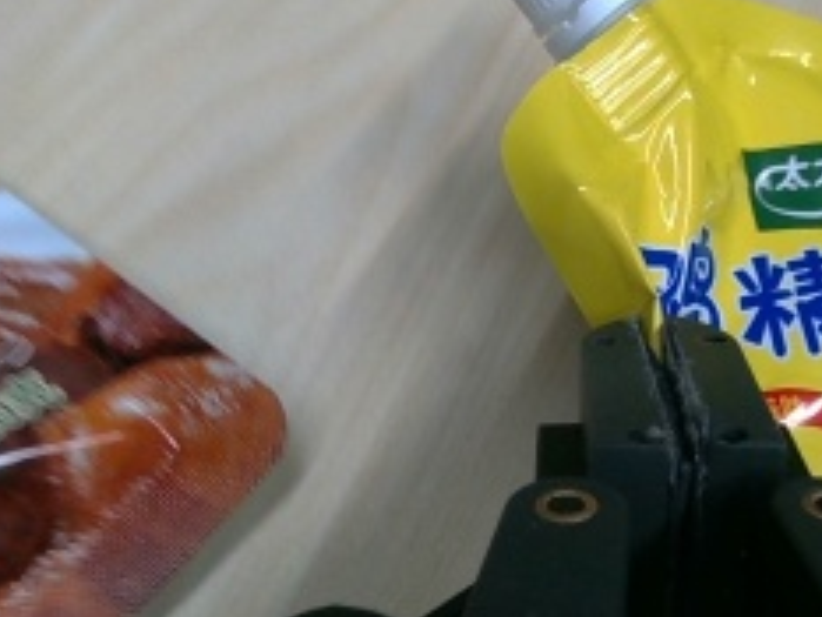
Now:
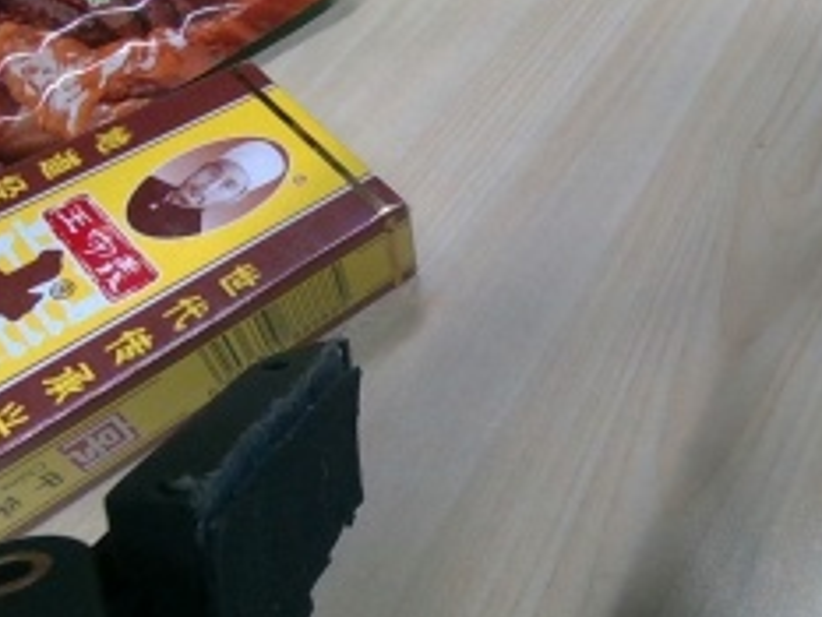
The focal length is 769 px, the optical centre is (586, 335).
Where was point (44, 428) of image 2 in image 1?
out of view
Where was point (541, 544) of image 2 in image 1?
out of view
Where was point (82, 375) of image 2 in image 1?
out of view
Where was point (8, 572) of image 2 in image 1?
on the gripper
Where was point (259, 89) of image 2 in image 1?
out of view
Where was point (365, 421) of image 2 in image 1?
out of view
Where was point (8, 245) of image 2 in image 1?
out of view
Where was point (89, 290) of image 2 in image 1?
out of view
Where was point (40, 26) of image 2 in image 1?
out of view
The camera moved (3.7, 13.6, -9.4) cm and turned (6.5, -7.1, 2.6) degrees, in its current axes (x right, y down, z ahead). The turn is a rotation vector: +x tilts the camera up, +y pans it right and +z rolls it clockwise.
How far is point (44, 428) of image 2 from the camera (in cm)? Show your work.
Same point in image 1: out of view, so can't triangulate
Depth by eye ≈ 12.5 cm
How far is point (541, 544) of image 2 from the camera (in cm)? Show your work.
Same point in image 1: out of view, so can't triangulate
Depth by eye ≈ 14.6 cm
